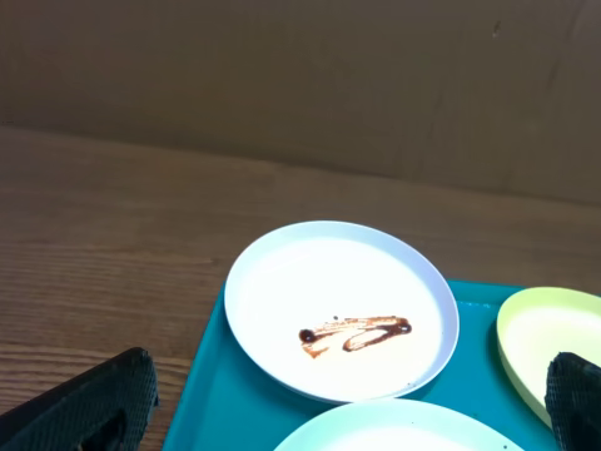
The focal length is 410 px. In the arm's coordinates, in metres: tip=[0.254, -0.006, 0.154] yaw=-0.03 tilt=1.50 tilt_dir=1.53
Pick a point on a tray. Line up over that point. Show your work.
Tray: pixel (238, 414)
Going straight down, the gripper lands: below the image
Offset right in the image ≈ -0.044 m
Offset up in the image ≈ 0.095 m
Image right, in the arm's axes = (cos(yaw), sin(yaw)) = (cos(-0.03), sin(-0.03)) = (1.000, -0.030)
Image up, in the arm's axes = (-sin(yaw), cos(yaw)) = (0.030, 1.000)
Move = offset right × image right + offset up × image up = -0.044 × (1.000, -0.030) + 0.095 × (0.030, 1.000) = (-0.041, 0.096) m
Goal = tip + move = (0.254, -0.006) + (-0.041, 0.096) = (0.213, 0.090) m
Distance to move = √((-0.041)² + 0.096²) = 0.104 m
Lined up before the move (within 0.02 m)? 0.104 ≥ 0.02, so no
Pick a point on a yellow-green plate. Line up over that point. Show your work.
Yellow-green plate: pixel (555, 320)
Going straight down, the gripper lands: below the image
Offset right in the image ≈ 0.221 m
Offset up in the image ≈ 0.220 m
Image right, in the arm's axes = (cos(yaw), sin(yaw)) = (cos(-0.03), sin(-0.03)) = (1.000, -0.030)
Image up, in the arm's axes = (-sin(yaw), cos(yaw)) = (0.030, 1.000)
Move = offset right × image right + offset up × image up = 0.221 × (1.000, -0.030) + 0.220 × (0.030, 1.000) = (0.228, 0.213) m
Goal = tip + move = (0.254, -0.006) + (0.228, 0.213) = (0.482, 0.207) m
Distance to move = √(0.228² + 0.213²) = 0.312 m
Lined up before the move (within 0.02 m)? 0.312 ≥ 0.02, so no
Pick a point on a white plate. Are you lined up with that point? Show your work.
White plate: pixel (323, 269)
Going straight down, the gripper lands: below the image
Offset right in the image ≈ -0.002 m
Offset up in the image ≈ 0.234 m
Image right, in the arm's axes = (cos(yaw), sin(yaw)) = (cos(-0.03), sin(-0.03)) = (1.000, -0.030)
Image up, in the arm's axes = (-sin(yaw), cos(yaw)) = (0.030, 1.000)
Move = offset right × image right + offset up × image up = -0.002 × (1.000, -0.030) + 0.234 × (0.030, 1.000) = (0.005, 0.234) m
Goal = tip + move = (0.254, -0.006) + (0.005, 0.234) = (0.259, 0.228) m
Distance to move = √(0.005² + 0.234²) = 0.234 m
Lined up (within 0.02 m)? 0.234 ≥ 0.02, so no
